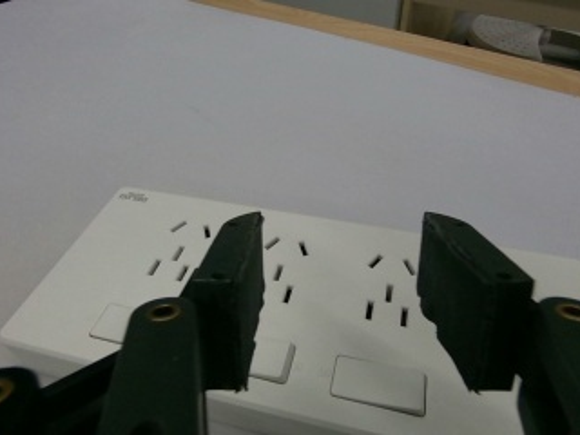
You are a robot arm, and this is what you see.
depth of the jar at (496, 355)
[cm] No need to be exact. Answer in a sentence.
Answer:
There isn't a jar in this view.
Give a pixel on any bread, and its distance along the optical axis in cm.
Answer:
No bread in view, so I can't say.
Where in the image do you see any sockets, and how far from the camera (in cm)?
Answer:
(341, 225), 17 cm
